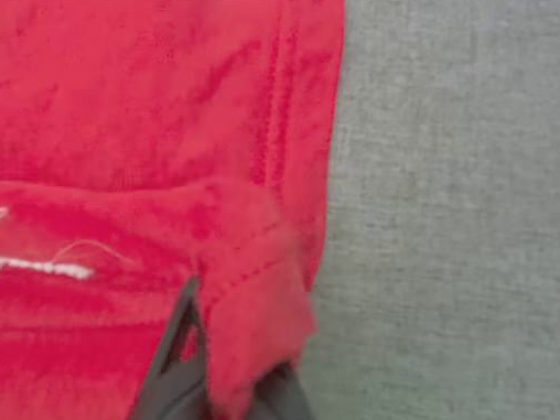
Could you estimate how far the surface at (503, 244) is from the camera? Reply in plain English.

I'd estimate 5.5 in.

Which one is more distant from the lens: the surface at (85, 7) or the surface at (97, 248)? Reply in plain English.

It's the surface at (85, 7).

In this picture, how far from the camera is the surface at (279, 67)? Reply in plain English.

I'd say 5.9 in.

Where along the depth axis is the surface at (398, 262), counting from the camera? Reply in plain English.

5.4 in.

